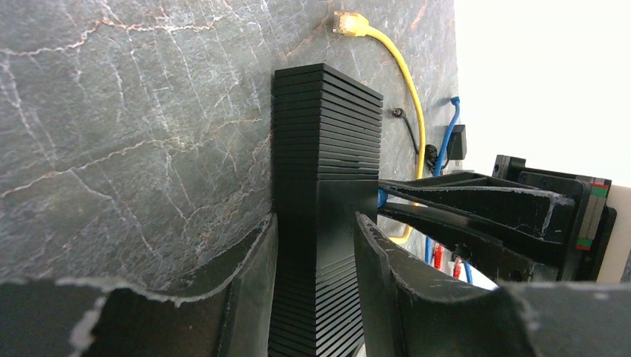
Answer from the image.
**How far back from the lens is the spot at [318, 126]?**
144 mm or so.

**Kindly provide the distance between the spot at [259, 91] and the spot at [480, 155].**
Around 642 mm, point to point.

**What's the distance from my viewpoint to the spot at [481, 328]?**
About 38 mm from the camera.

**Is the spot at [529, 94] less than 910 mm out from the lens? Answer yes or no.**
Yes

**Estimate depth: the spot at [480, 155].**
The depth is 675 mm.

